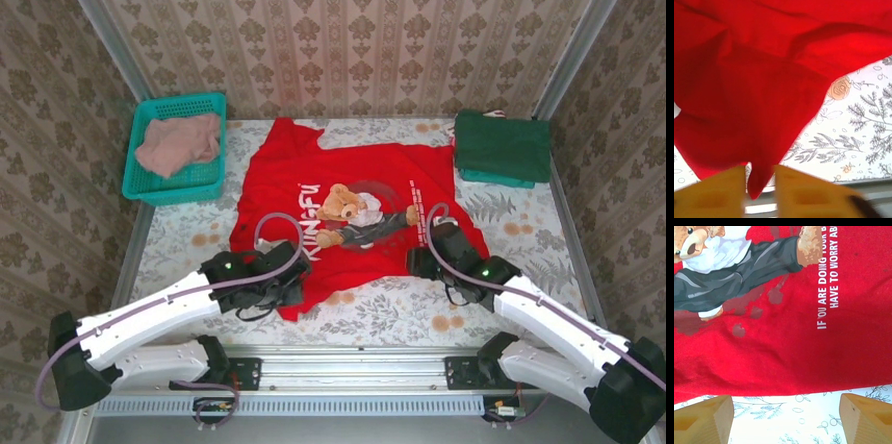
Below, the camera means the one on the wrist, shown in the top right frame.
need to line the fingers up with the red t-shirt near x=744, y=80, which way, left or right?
Left
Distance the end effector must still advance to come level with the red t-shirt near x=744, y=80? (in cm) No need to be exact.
About 12 centimetres
